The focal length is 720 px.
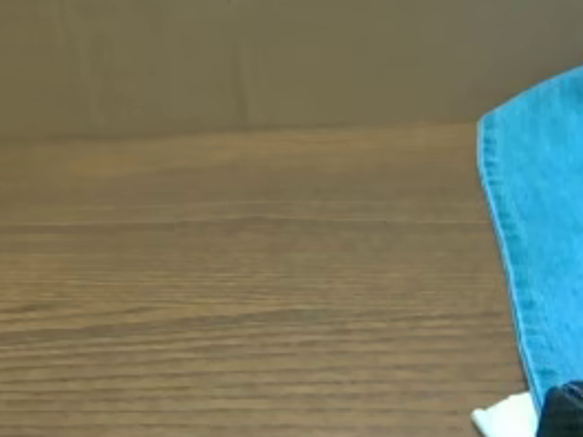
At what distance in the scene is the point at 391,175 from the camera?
54.6 centimetres

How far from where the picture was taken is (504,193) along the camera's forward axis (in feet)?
1.65

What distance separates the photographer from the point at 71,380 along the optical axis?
0.38 meters

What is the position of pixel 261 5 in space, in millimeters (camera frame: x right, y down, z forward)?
(-25, -177, 584)

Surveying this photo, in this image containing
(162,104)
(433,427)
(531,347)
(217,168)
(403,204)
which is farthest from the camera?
(162,104)

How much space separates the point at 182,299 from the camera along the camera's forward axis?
0.43 m

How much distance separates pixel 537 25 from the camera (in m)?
0.58

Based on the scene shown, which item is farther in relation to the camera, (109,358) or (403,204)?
(403,204)

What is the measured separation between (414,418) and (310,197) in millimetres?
215

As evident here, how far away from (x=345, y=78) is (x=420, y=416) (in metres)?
0.34

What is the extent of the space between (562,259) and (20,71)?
1.563 feet

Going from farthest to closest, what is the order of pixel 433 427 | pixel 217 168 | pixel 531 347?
pixel 217 168 → pixel 531 347 → pixel 433 427

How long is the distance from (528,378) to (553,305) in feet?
0.19

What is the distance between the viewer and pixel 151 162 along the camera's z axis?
0.60 metres

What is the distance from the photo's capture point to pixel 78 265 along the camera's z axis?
47.0cm

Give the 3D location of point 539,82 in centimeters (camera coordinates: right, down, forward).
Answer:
(20.0, -11.2, 60.3)

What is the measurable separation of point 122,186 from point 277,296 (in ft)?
0.66

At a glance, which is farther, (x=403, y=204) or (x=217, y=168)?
(x=217, y=168)

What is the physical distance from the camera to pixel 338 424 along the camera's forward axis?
0.34 meters

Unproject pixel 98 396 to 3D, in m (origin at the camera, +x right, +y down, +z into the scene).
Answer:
(-0.099, 0.090, 0.365)

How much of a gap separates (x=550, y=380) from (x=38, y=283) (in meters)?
0.30

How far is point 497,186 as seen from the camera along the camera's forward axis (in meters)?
0.51

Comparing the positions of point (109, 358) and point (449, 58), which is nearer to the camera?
point (109, 358)
